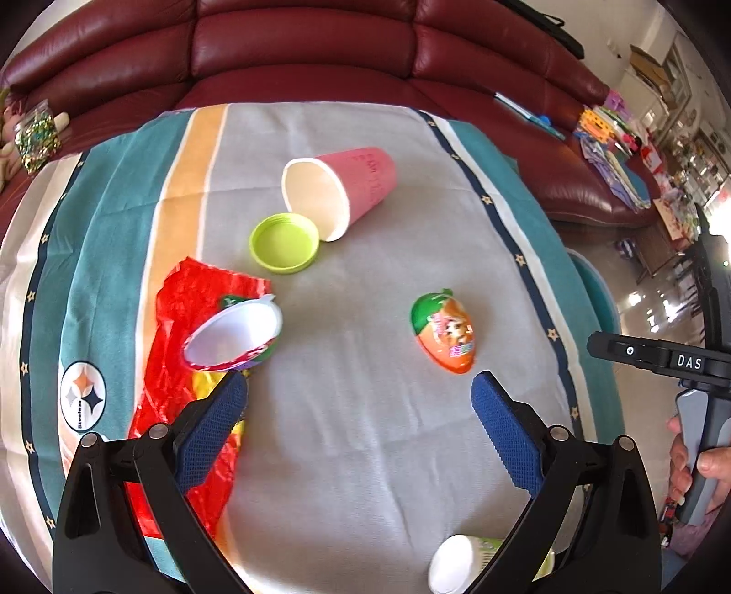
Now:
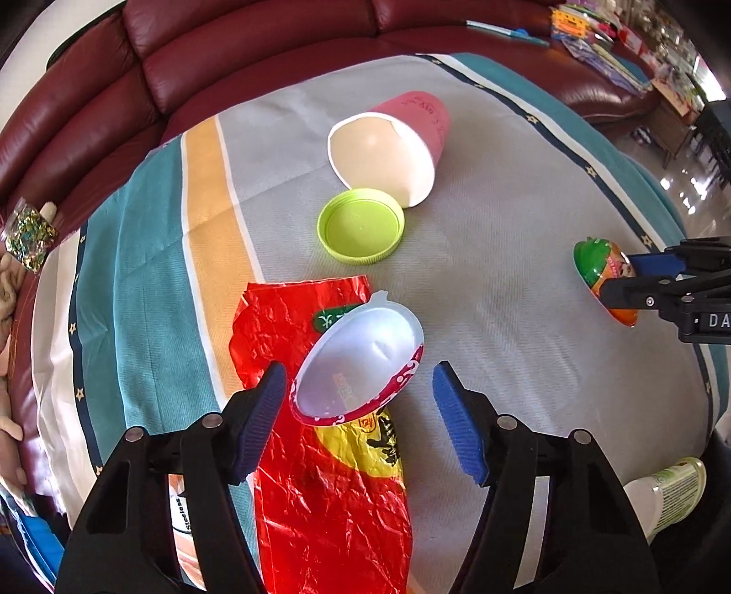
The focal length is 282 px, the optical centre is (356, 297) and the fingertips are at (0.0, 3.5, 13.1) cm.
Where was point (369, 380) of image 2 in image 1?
[234, 350]
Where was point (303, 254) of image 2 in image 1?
[234, 249]
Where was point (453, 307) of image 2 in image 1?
[326, 327]
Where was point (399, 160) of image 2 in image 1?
[331, 202]
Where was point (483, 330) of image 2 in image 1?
[343, 352]
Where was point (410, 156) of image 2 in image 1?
[339, 202]
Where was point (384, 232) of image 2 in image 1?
[297, 254]
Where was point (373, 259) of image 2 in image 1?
[281, 271]
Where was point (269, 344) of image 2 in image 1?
[184, 305]
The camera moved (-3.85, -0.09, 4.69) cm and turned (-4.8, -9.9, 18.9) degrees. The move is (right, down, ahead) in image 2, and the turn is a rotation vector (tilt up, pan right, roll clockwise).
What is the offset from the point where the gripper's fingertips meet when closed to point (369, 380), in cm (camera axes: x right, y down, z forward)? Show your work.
Match in image 1: (234, 350)
Lens distortion: too large to triangulate
Depth ≈ 11.5 cm
Right of the camera = (x - centre x) * depth / focal length = (369 - 356) * 11.5 / 282 = 0.5 cm
Down from the camera = (y - centre y) * depth / focal length = (380 - 297) * 11.5 / 282 = 3.4 cm
Offset = (right, down, depth) - fingertips = (0.5, 3.4, 11.5) - (0.0, 3.5, 13.1) = (0.5, -0.1, -1.6) cm
Is that point where the fingertips would close? yes
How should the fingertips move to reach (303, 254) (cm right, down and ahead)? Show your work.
Match in image 1: (234, 249)
Lens distortion: too large to triangulate
Depth ≈ 18.3 cm
Right of the camera ≈ -3.6 cm
Down from the camera ≈ -2.9 cm
Offset = (right, down, depth) - fingertips = (-3.6, -2.9, 18.3) - (0.0, 3.5, 13.1) = (-3.6, -6.4, 5.2) cm
Is that point where the fingertips would close? no
